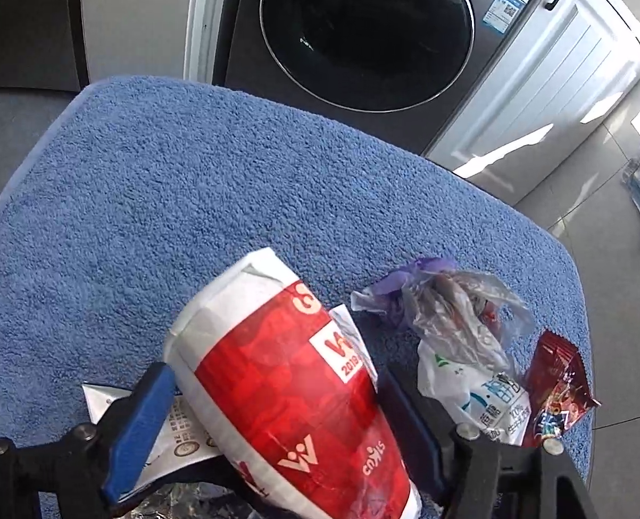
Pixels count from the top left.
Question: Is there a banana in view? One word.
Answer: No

Question: Report the depth value at the spot located at (174,435). I need it in inches. Reply in plain English.
Answer: That's 4.2 in.

Question: Of the white wrapper located at (478,392) and the blue towel located at (174,196), which one is farther from the camera? Reply in plain English.
Answer: I think the blue towel.

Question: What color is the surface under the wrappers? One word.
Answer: Blue

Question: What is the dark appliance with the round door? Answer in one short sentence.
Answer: It looks like a front-loading washing machine.

Question: Estimate the camera's range to the dark washing machine located at (366,15). I need it in inches. Reply in plain English.
Answer: Roughly 22.1 in.

